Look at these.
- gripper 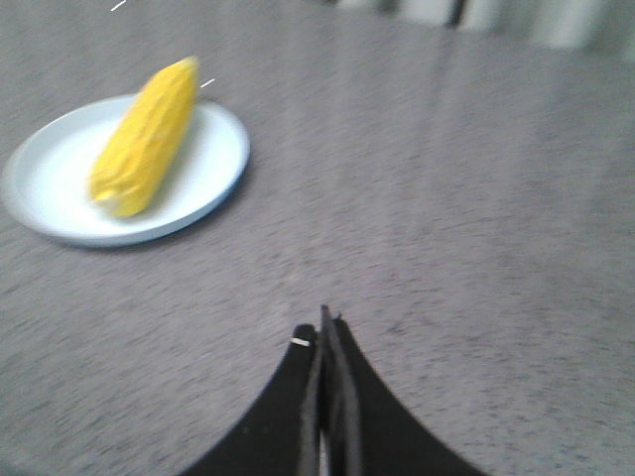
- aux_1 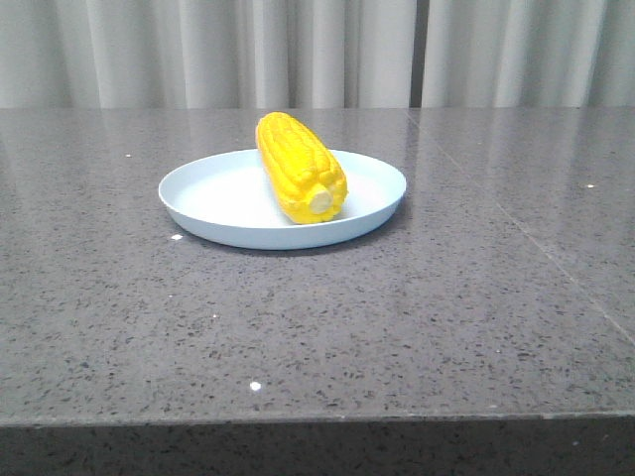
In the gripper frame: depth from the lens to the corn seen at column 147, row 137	37.1 cm
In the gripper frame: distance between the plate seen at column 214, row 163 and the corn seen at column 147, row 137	6.5 cm
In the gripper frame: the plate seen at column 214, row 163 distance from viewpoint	41.9 cm
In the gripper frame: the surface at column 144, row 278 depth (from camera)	33.9 cm
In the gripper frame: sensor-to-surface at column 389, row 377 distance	29.3 cm
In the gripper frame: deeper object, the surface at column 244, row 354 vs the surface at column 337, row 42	the surface at column 337, row 42
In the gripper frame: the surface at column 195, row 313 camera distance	32.0 cm
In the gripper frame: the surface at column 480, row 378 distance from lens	29.4 cm
